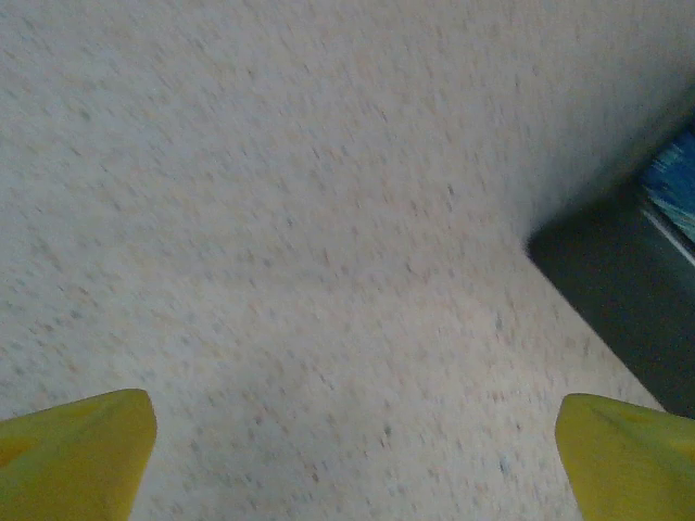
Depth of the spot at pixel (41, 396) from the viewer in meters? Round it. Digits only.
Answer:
0.19
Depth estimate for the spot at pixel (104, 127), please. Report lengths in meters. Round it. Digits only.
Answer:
0.23
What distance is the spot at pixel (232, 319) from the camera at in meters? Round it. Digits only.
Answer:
0.21
